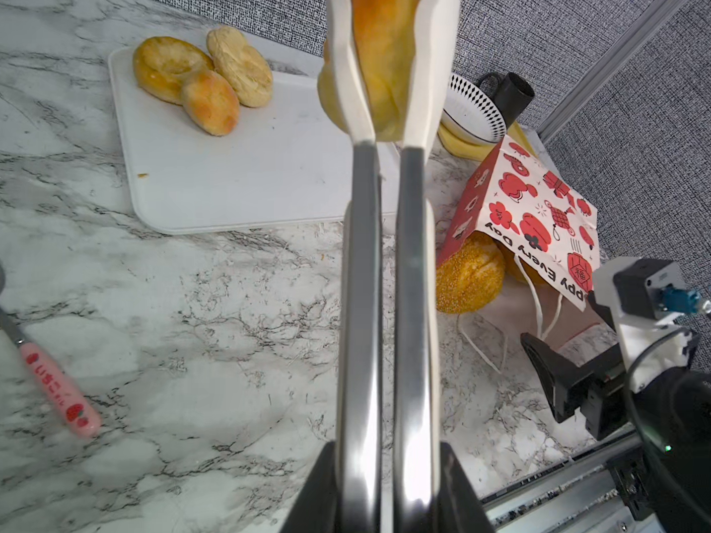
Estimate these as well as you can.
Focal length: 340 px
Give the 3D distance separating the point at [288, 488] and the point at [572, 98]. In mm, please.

about 1056 mm

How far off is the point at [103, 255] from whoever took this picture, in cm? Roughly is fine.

about 33 cm

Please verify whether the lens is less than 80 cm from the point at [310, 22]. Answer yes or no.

yes

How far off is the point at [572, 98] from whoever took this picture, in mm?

about 869 mm

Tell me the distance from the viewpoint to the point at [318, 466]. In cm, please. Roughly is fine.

about 7 cm

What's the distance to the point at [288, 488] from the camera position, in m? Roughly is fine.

about 0.30 m

